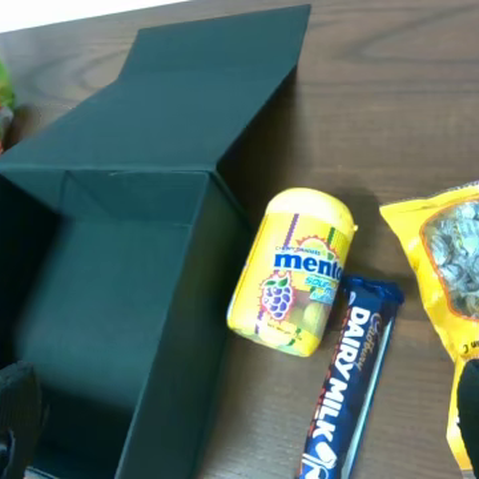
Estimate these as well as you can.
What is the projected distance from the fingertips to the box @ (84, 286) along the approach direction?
234 mm.

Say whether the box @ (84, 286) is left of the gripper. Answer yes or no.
Yes.

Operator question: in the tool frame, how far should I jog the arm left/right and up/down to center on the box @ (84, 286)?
Left 132 mm, then down 114 mm.

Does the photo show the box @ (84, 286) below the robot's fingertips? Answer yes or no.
No.

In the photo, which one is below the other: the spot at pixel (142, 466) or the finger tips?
The spot at pixel (142, 466).

